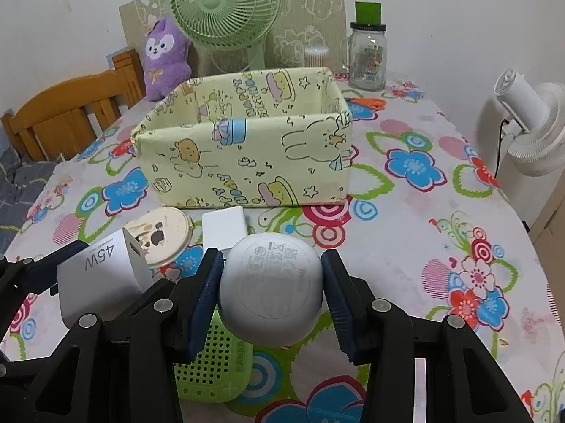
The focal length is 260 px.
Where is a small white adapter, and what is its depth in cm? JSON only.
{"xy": [225, 226], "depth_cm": 21.7}
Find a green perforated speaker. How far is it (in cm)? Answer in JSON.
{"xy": [210, 361], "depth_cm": 14.5}
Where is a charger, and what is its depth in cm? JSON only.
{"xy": [105, 272], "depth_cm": 11.2}
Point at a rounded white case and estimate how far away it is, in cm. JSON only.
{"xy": [272, 287], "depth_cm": 9.9}
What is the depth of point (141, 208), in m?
0.284
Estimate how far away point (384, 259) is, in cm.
19.8
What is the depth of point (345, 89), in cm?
49.2
